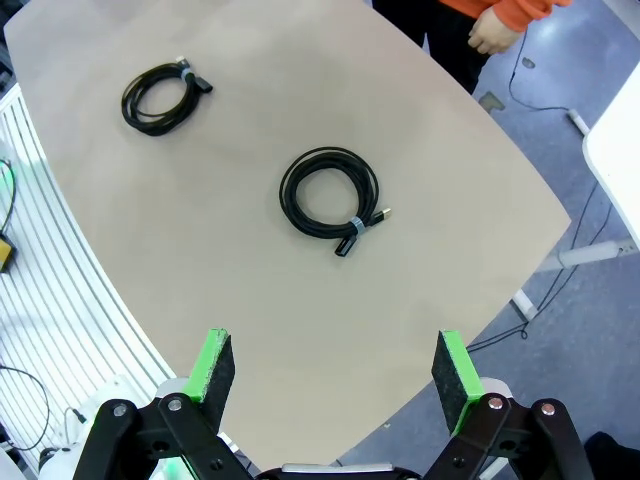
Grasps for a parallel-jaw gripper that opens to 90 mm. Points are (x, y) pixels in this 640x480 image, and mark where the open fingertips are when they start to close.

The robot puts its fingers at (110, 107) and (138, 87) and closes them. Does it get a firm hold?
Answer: No

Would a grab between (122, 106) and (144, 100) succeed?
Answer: Yes

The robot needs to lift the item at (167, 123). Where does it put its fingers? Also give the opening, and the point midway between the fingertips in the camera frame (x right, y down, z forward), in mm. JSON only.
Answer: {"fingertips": [[123, 127], [147, 109]], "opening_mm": 47, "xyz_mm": [-285, -201, 481]}

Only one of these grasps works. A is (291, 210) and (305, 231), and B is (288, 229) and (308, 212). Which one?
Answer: B

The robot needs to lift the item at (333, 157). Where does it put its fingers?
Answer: [[298, 246], [324, 212]]

